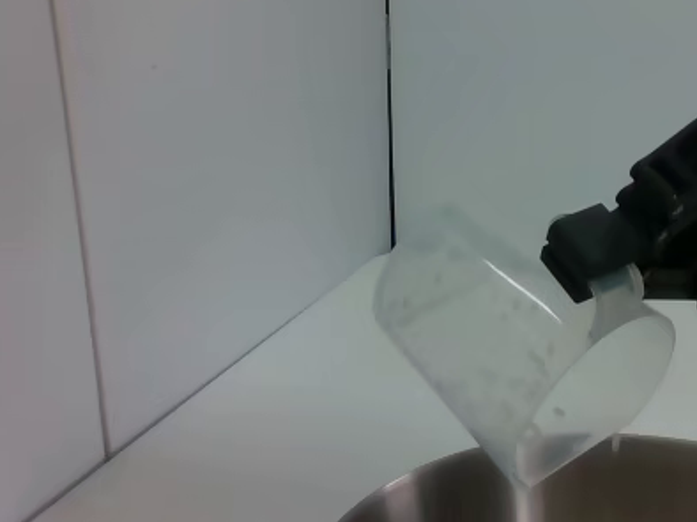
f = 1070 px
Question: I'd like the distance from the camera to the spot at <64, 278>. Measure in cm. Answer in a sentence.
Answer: In camera coordinates, the spot at <64, 278> has a depth of 55.8 cm.

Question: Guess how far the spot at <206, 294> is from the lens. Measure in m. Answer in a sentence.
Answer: From the viewpoint of this photo, the spot at <206, 294> is 0.687 m away.

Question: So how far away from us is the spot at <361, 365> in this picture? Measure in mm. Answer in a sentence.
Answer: Measured from the camera, the spot at <361, 365> is 720 mm away.

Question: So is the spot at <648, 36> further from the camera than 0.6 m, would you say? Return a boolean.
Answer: True

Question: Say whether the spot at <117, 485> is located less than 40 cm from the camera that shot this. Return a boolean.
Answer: False

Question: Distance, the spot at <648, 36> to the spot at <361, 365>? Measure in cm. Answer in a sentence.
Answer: A straight line from the spot at <648, 36> to the spot at <361, 365> would be 34.0 cm long.

